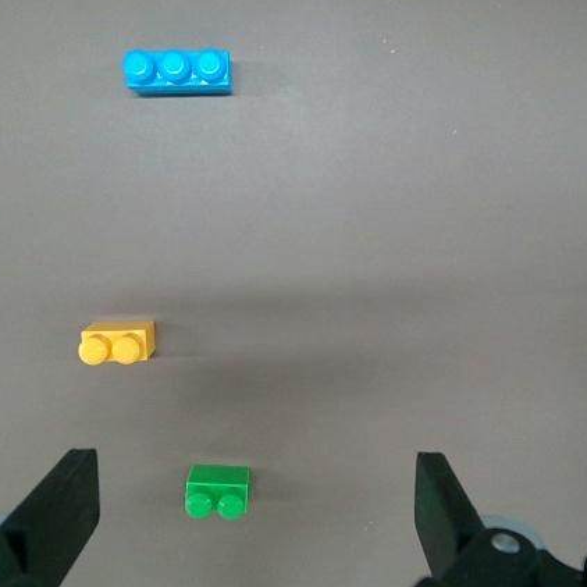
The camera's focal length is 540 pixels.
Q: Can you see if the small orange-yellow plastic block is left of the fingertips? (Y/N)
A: Y.
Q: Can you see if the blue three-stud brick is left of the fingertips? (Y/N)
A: Y.
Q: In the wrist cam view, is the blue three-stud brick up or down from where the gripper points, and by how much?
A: It's 8.0 inches up.
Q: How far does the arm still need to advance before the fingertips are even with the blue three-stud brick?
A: Estimated 13.5 inches.
